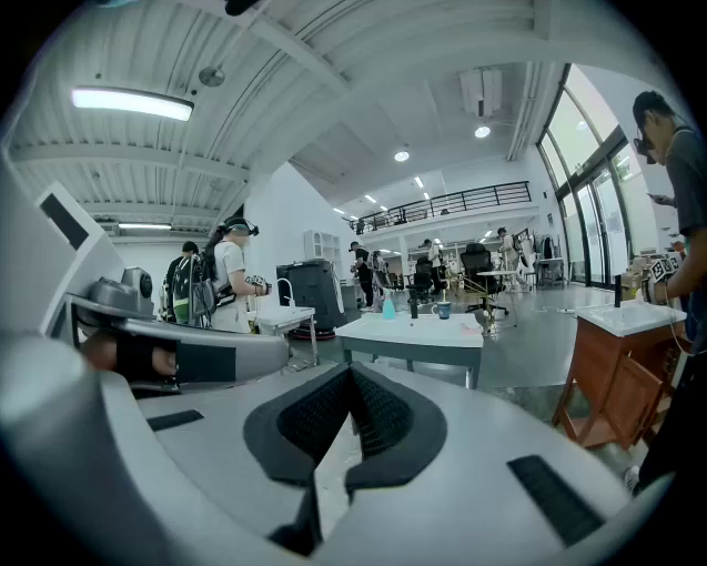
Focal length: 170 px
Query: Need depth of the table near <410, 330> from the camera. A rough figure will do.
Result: 0.8 meters
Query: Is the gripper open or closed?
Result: The gripper is closed, with its fingertips meeting.
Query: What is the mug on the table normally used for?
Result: Drinking hot drinks
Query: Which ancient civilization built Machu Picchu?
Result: The Inca civilization built Machu Picchu.
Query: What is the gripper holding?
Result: Nothing
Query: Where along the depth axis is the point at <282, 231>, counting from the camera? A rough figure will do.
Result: 3.0 meters
